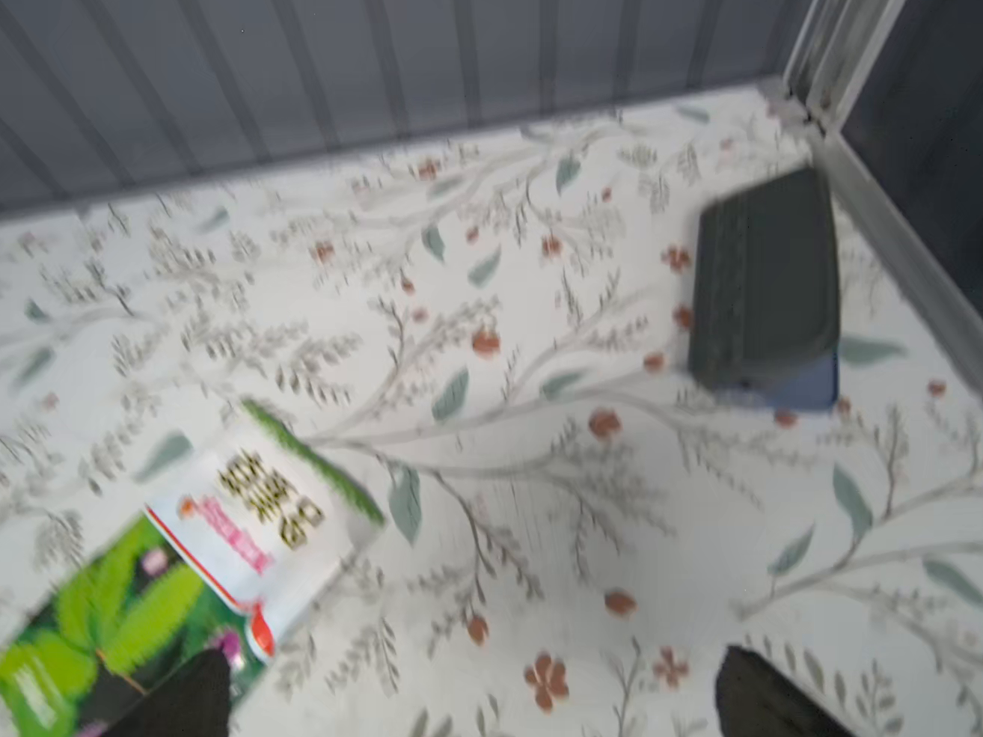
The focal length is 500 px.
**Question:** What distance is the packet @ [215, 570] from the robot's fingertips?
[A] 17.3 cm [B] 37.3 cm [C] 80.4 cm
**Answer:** [A] 17.3 cm

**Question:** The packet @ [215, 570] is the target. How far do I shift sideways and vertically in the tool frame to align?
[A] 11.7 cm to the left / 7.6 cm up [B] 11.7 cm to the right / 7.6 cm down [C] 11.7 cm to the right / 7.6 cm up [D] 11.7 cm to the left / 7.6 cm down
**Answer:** [D] 11.7 cm to the left / 7.6 cm down

